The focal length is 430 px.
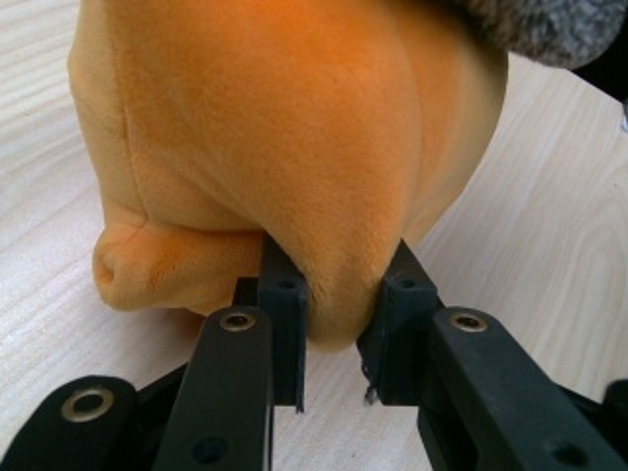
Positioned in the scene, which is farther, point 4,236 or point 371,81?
point 4,236

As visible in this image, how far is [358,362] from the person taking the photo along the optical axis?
15.4 centimetres

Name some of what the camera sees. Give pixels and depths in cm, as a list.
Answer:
- orange plush toy [289,138]: 7.3 cm

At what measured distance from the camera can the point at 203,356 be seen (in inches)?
2.45

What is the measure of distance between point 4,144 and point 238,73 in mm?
129

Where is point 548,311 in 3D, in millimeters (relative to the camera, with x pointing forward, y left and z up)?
(197, -106, -34)

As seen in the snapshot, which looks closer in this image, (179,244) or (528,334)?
(179,244)

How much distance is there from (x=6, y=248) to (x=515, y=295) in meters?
0.203

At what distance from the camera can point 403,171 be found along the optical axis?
0.253ft

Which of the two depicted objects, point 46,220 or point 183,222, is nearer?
point 183,222

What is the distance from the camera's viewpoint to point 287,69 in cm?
7.2

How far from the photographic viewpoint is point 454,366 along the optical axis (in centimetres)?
6.4

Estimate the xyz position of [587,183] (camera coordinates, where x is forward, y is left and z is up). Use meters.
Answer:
(0.269, -0.168, 0.032)

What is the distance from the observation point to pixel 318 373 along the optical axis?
0.147 m

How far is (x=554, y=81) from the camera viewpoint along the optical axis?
0.338m

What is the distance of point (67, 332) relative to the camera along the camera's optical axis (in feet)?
0.421

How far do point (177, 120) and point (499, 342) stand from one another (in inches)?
2.94

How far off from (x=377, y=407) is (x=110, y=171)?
0.113 m
